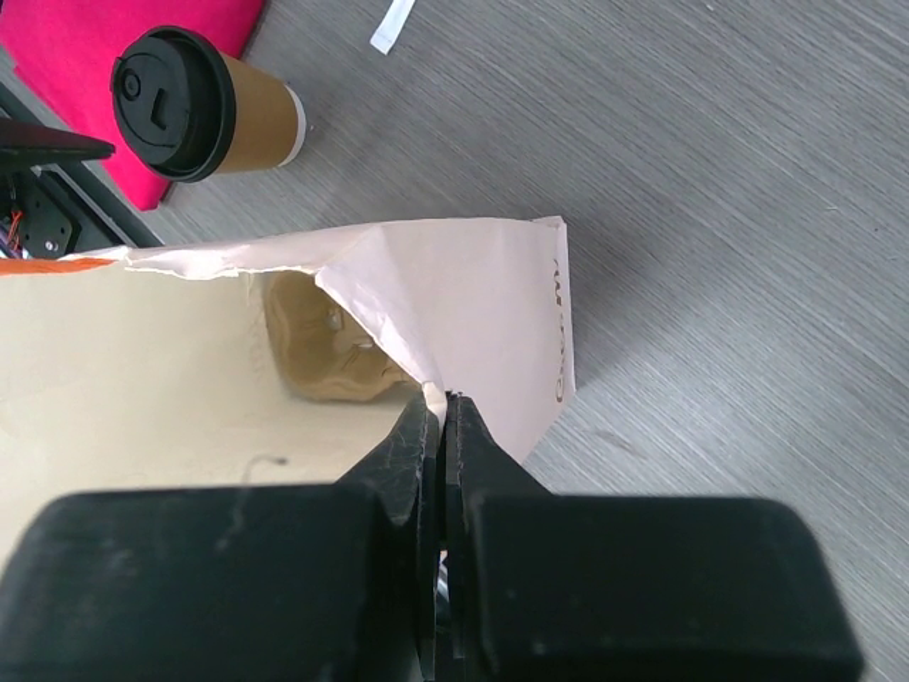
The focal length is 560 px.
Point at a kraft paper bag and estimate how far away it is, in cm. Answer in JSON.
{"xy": [242, 363], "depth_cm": 32.3}
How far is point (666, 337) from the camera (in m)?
0.342
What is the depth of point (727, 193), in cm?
31.2
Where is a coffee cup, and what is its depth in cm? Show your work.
Location: (196, 112)
Endpoints: (167, 177), (233, 60)
Span in pixels = √((233 - 167)² + (177 - 60)²) = 134 px
True span ≈ 8.2 cm
Depth = focal length · true span / span in pixels = 560 · 8.2 / 134 = 34.3 cm
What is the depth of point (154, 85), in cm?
32.1
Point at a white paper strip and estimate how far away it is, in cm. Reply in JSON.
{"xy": [387, 34], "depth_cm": 36.7}
